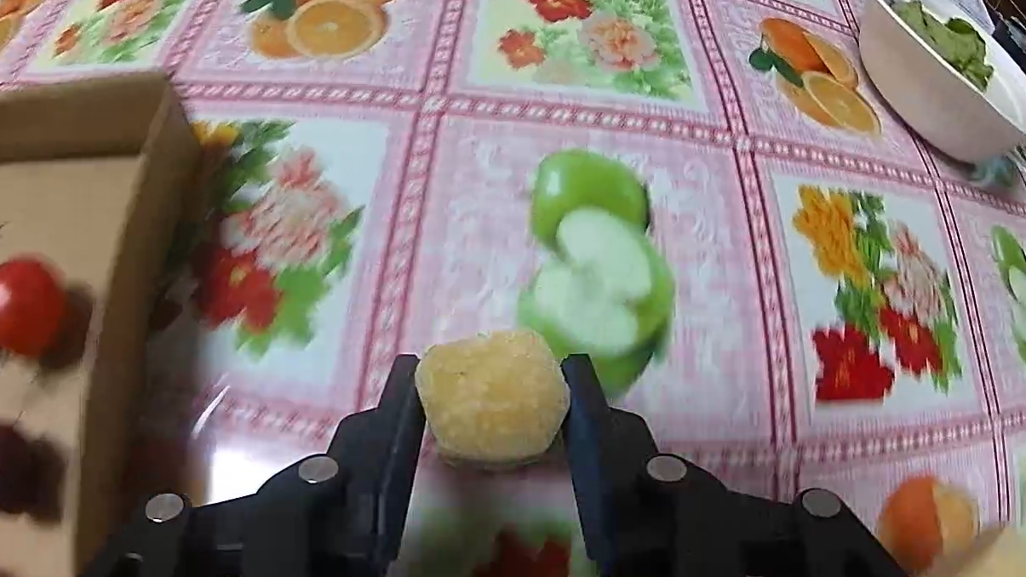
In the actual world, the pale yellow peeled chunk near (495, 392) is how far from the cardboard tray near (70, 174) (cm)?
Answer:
Around 19.0 centimetres.
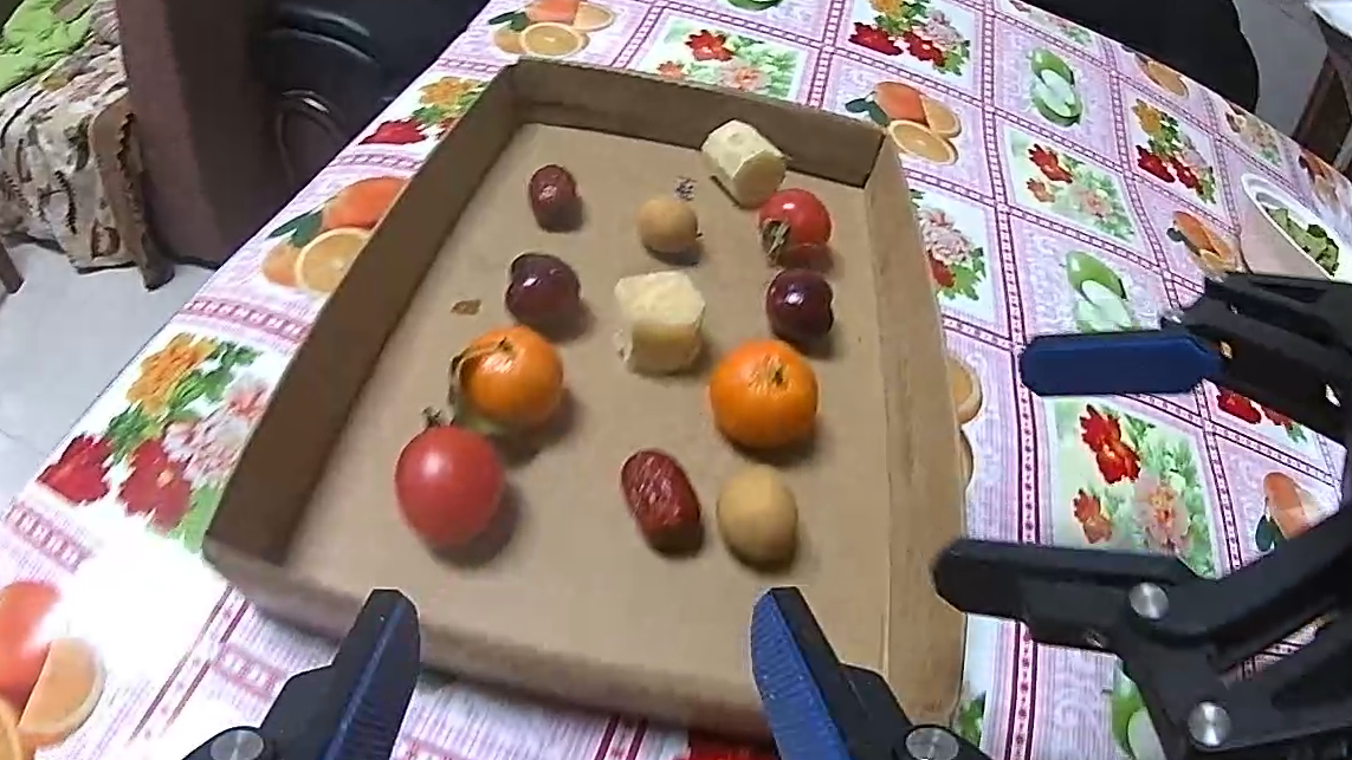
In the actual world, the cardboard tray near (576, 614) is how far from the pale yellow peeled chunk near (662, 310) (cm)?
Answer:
Around 10.7 centimetres.
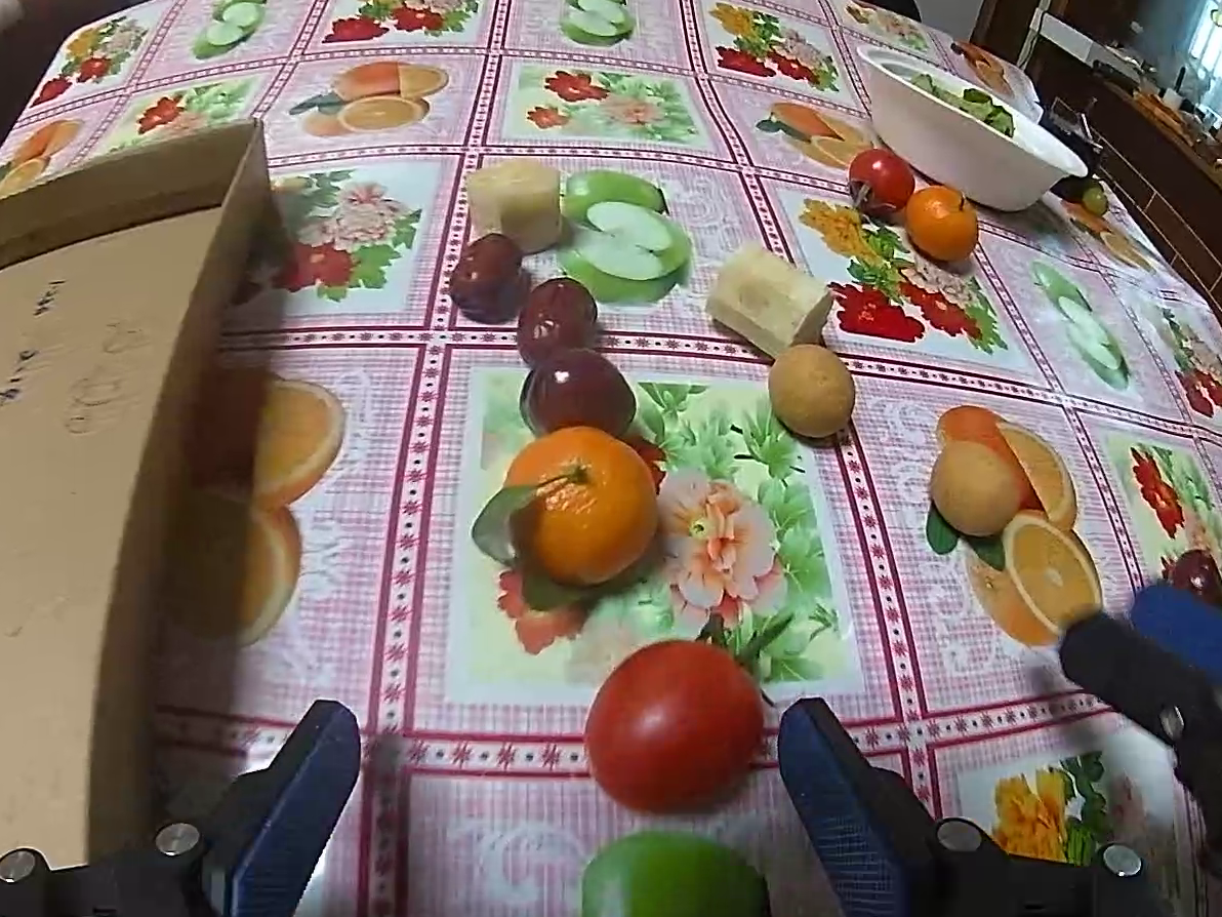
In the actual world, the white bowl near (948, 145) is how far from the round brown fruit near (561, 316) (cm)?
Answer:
Around 25.0 centimetres.
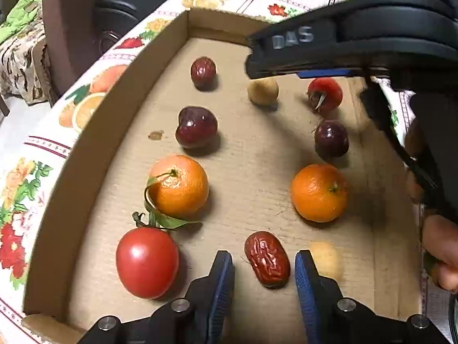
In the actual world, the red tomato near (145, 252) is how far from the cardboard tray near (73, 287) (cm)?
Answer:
Around 6.4 centimetres.
